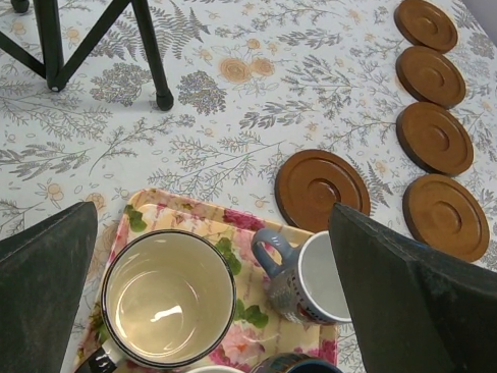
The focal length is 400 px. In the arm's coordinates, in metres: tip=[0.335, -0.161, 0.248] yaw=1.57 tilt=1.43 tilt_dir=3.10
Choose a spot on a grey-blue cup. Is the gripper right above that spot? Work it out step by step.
Grey-blue cup: pixel (305, 292)
Where the gripper would land: (141, 317)
Error right in the image ≈ 0.106 m
Error up in the image ≈ 0.008 m
Image right, in the arm's axes = (cos(yaw), sin(yaw)) = (cos(1.57), sin(1.57)) = (0.001, 1.000)
Image up, in the arm's axes = (-sin(yaw), cos(yaw)) = (-1.000, 0.001)
Move = error right × image right + error up × image up = 0.106 × (0.001, 1.000) + 0.008 × (-1.000, 0.001) = (-0.008, 0.106) m
Target = tip + move = (0.335, -0.161) + (-0.008, 0.106) = (0.327, -0.055) m
Length of the move = √((-0.008)² + 0.106²) = 0.106 m
Lined up (within 0.02 m)? 0.106 ≥ 0.02, so no
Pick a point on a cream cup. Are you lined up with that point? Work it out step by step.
Cream cup: pixel (167, 292)
Where the gripper would land: (141, 317)
Error right in the image ≈ 0.020 m
Error up in the image ≈ 0.020 m
Image right, in the arm's axes = (cos(yaw), sin(yaw)) = (cos(1.57), sin(1.57)) = (0.001, 1.000)
Image up, in the arm's axes = (-sin(yaw), cos(yaw)) = (-1.000, 0.001)
Move = error right × image right + error up × image up = 0.020 × (0.001, 1.000) + 0.020 × (-1.000, 0.001) = (-0.020, 0.020) m
Target = tip + move = (0.335, -0.161) + (-0.020, 0.020) = (0.315, -0.141) m
Length of the move = √((-0.020)² + 0.020²) = 0.028 m
Lined up (within 0.02 m)? 0.028 ≥ 0.02, so no
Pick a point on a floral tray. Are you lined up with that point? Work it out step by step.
Floral tray: pixel (260, 334)
Where the gripper would land: (141, 317)
Error right in the image ≈ 0.105 m
Error up in the image ≈ -0.009 m
Image right, in the arm's axes = (cos(yaw), sin(yaw)) = (cos(1.57), sin(1.57)) = (0.001, 1.000)
Image up, in the arm's axes = (-sin(yaw), cos(yaw)) = (-1.000, 0.001)
Move = error right × image right + error up × image up = 0.105 × (0.001, 1.000) + (-0.009) × (-1.000, 0.001) = (0.009, 0.105) m
Target = tip + move = (0.335, -0.161) + (0.009, 0.105) = (0.344, -0.056) m
Length of the move = √(0.009² + 0.105²) = 0.105 m
Lined up (within 0.02 m)? 0.105 ≥ 0.02, so no
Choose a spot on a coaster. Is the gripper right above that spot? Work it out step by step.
Coaster: pixel (314, 180)
Where the gripper would land: (141, 317)
Error right in the image ≈ 0.174 m
Error up in the image ≈ 0.151 m
Image right, in the arm's axes = (cos(yaw), sin(yaw)) = (cos(1.57), sin(1.57)) = (0.001, 1.000)
Image up, in the arm's axes = (-sin(yaw), cos(yaw)) = (-1.000, 0.001)
Move = error right × image right + error up × image up = 0.174 × (0.001, 1.000) + 0.151 × (-1.000, 0.001) = (-0.151, 0.174) m
Target = tip + move = (0.335, -0.161) + (-0.151, 0.174) = (0.184, 0.013) m
Length of the move = √((-0.151)² + 0.174²) = 0.230 m
Lined up (within 0.02 m)? 0.230 ≥ 0.02, so no
